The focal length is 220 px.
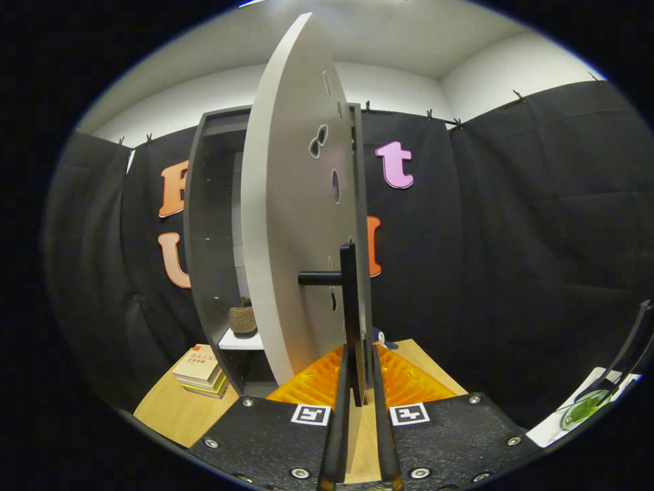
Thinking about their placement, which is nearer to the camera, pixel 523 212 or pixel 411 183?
pixel 523 212

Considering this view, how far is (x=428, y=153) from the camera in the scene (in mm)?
869

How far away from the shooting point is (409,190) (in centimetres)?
88.1

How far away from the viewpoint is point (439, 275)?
0.888m

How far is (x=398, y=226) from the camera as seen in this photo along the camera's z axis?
888mm

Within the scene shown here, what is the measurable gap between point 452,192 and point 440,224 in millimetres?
185

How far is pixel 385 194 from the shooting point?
2.909ft

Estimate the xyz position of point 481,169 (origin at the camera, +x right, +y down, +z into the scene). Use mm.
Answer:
(671, -405, 766)

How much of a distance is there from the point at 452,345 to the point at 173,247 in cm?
139.9

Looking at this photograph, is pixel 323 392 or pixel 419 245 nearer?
pixel 323 392

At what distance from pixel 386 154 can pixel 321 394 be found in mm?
992

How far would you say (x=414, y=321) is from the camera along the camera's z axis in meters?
0.897

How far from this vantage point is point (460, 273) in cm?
89.0

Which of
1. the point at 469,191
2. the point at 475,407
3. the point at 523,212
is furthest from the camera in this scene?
the point at 469,191

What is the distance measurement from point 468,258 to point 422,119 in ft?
2.695

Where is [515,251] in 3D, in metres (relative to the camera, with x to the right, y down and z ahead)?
(0.733, 0.017, 0.650)

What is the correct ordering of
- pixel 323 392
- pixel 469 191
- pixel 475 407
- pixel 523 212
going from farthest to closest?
pixel 469 191 → pixel 523 212 → pixel 323 392 → pixel 475 407

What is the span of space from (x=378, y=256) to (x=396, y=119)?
75.8 cm

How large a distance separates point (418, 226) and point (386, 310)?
440 mm

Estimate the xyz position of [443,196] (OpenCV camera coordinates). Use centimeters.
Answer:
(51.1, -26.1, 87.6)

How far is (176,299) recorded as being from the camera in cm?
76.0

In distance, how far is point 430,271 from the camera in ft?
2.915

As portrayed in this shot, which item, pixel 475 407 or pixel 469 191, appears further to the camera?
pixel 469 191
